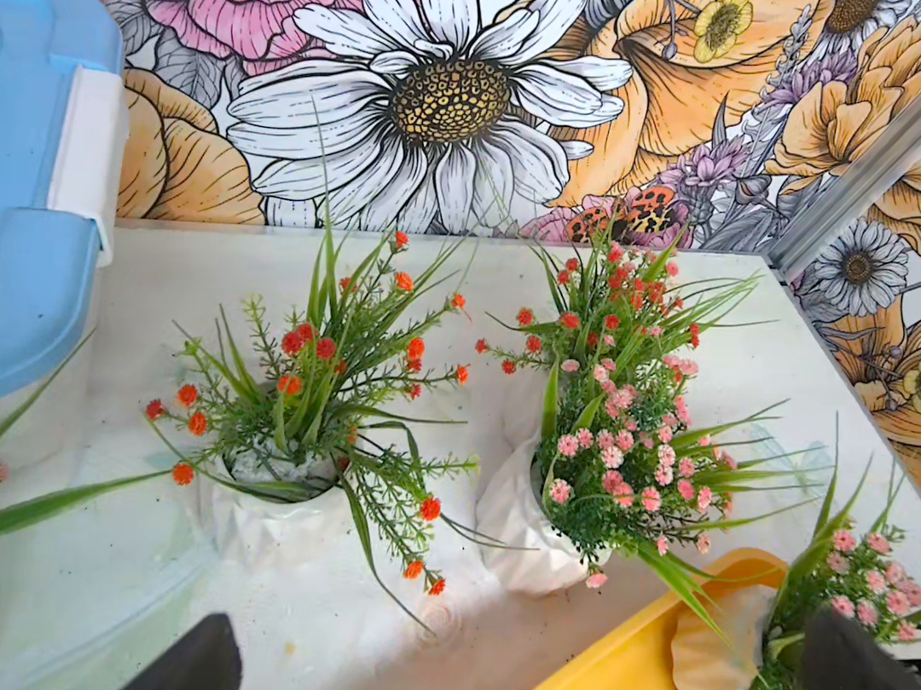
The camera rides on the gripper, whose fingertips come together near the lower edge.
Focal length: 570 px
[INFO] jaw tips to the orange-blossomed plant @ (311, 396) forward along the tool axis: 17 centimeters
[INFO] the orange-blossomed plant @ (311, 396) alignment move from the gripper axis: 10 centimeters left / 6 centimeters down
